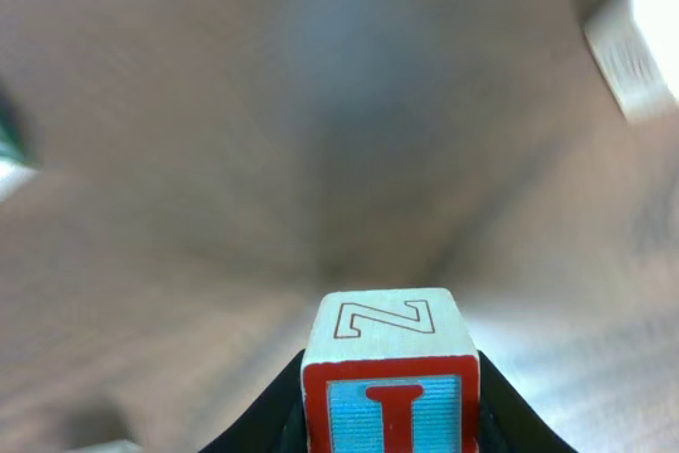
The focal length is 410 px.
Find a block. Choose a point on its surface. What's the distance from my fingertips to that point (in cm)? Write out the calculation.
Where the fingertips would meet: at (384, 371), depth ≈ 9.5 cm
Block: at (390, 360), depth ≈ 6.7 cm
Ahead = object depth - fingertip depth = 6.7 - 9.5 = -2.8 cm
Right of the fingertips ≈ 0.1 cm
Down from the fingertips ≈ -1.2 cm
Total distance = √(ahead² + right² + down²) = √((-2.8)² + 0.1² + (-1.2)²) = 3.0 cm
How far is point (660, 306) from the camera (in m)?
0.145
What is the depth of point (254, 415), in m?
0.065
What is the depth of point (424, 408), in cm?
6.9
